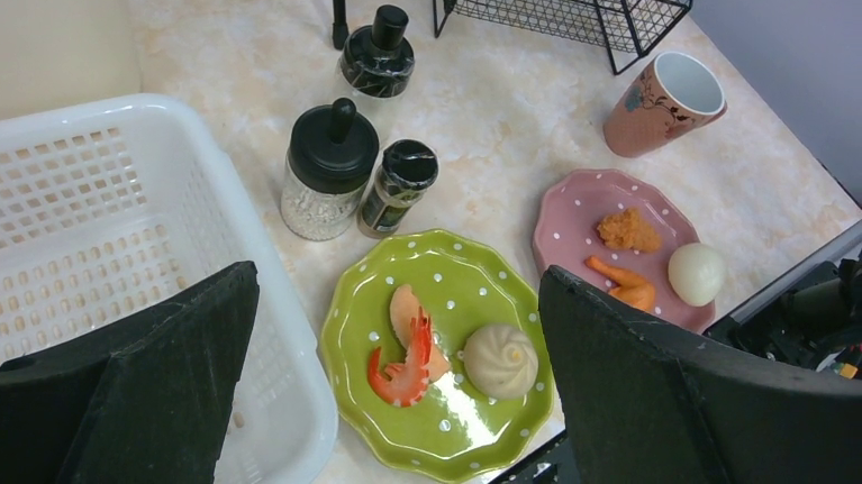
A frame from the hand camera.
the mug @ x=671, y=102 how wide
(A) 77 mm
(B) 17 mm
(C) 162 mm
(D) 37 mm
A
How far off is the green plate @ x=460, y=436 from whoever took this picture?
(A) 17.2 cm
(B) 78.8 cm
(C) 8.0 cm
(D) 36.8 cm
D
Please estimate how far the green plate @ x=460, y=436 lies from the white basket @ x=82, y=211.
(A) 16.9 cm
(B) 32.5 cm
B
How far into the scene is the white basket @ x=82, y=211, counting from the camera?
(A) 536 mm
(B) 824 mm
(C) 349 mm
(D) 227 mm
C
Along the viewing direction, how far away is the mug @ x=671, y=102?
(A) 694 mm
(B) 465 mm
B
